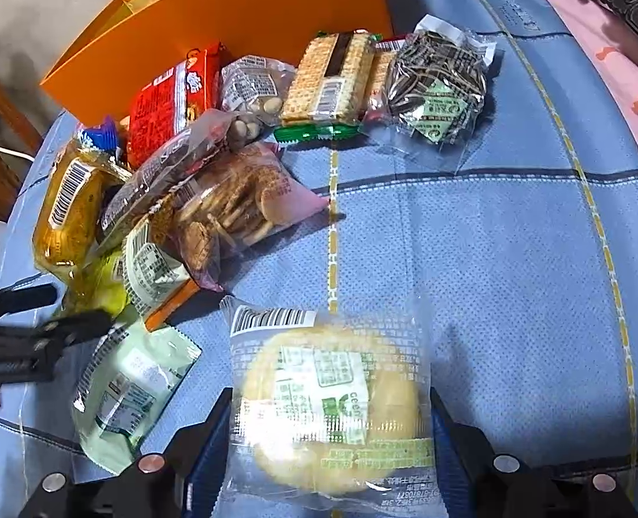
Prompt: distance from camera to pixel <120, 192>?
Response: about 0.213 meters

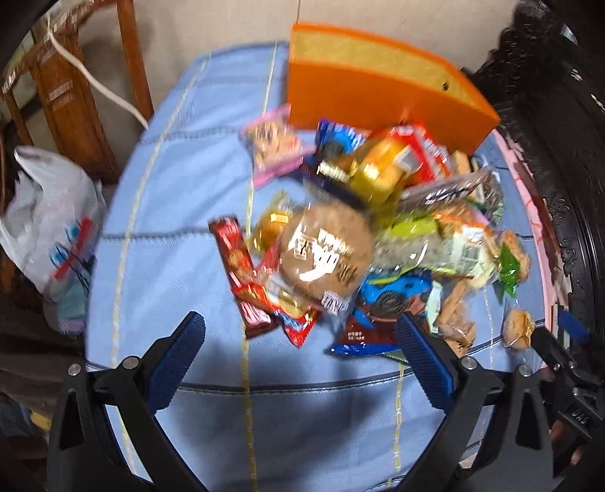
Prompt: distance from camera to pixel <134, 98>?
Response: about 0.314 meters

